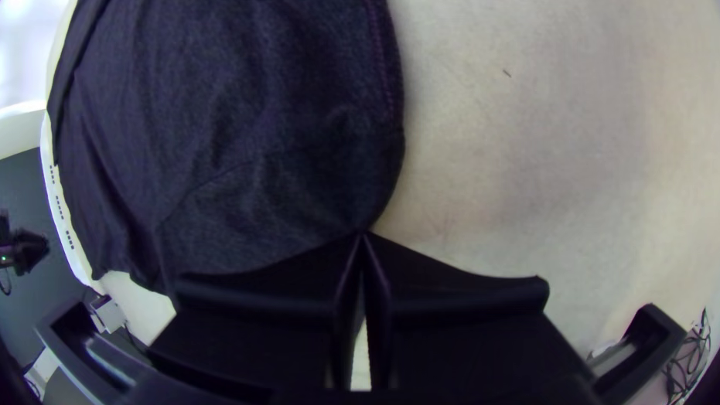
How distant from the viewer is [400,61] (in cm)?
8.7

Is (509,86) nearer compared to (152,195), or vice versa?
(509,86)

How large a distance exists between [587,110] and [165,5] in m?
0.236

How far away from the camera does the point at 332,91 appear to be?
0.094 metres

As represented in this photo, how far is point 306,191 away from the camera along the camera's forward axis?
111 millimetres

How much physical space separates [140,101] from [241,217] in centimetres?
11.8

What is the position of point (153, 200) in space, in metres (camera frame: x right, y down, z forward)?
(-0.151, 0.004, 0.152)

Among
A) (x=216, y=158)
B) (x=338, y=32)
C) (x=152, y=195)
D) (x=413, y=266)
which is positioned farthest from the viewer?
(x=152, y=195)

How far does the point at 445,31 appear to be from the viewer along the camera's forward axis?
0.079m

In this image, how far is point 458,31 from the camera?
78 mm

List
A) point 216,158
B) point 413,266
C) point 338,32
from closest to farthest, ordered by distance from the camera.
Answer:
point 413,266, point 338,32, point 216,158

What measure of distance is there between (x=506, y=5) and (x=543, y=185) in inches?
2.89

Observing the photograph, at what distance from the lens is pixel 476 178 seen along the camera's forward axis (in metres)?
0.096

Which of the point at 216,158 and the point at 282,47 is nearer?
the point at 282,47

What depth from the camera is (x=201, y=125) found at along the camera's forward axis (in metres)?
0.115

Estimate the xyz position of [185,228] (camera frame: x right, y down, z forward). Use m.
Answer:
(-0.116, 0.021, 0.149)

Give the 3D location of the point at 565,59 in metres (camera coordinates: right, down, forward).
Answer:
(0.081, -0.053, 0.069)

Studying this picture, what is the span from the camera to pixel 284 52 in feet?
0.296

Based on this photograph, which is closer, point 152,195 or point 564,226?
point 564,226

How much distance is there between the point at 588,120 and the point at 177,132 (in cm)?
20.5

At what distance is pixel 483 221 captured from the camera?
10.1 cm

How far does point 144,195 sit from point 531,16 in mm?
259
